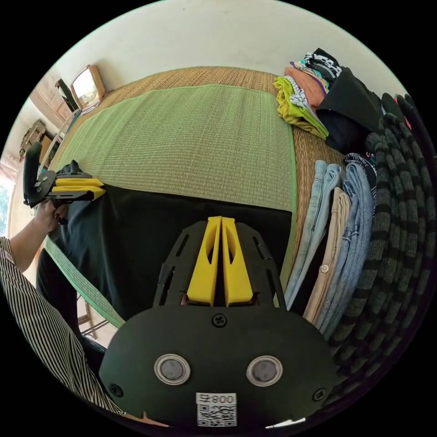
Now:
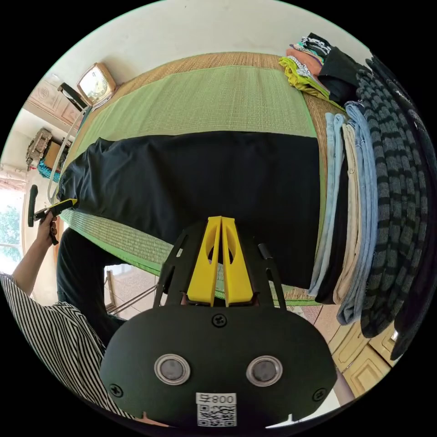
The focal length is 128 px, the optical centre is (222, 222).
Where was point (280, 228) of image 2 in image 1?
hidden
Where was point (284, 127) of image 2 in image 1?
[255, 188]
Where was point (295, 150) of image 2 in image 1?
[261, 225]
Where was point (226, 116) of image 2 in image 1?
[186, 166]
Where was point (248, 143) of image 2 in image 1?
[203, 213]
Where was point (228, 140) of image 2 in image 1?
[179, 206]
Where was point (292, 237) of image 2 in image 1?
hidden
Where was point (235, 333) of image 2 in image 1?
on the gripper
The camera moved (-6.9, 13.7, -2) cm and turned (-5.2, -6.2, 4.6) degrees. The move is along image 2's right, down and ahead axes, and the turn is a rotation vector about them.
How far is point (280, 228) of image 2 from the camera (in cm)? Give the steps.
In image 1: hidden, so can't triangulate
Estimated depth ~ 23.2 cm
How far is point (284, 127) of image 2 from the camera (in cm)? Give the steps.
In image 1: (255, 188)
Lens distortion: too large to triangulate
Estimated depth ~ 23.7 cm
